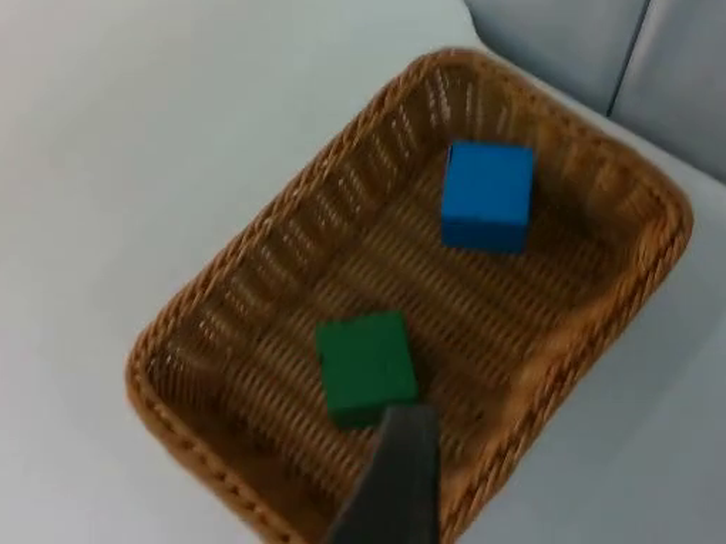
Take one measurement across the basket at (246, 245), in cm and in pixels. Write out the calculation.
True size ≈ 19.6 cm
Edge pixels: (281, 192), (542, 427)
Size in the image = sqrt((542 - 281)^2 + (427 - 192)^2) = 351 px
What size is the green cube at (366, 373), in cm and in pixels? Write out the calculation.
True size ≈ 5.9 cm
Edge pixels: (355, 317), (377, 421)
Size in the image = sqrt((377 - 355)^2 + (421 - 317)^2) = 106 px
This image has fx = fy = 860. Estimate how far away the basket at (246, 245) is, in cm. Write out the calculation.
Distance = focal length * true size / size in the image = 860 * 19.6 / 351 = 48.0 cm
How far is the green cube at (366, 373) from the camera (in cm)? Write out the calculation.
Distance = focal length * true size / size in the image = 860 * 5.9 / 106 = 47.9 cm
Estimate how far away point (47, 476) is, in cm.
50.8
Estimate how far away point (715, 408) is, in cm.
50.3
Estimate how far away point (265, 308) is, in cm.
52.3
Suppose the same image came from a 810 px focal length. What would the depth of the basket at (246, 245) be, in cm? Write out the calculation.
Distance = focal length * true size / size in the image = 810 * 19.6 / 351 = 45.2 cm
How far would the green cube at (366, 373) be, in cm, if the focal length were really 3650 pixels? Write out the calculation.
Distance = focal length * true size / size in the image = 3650 * 5.9 / 106 = 203.2 cm
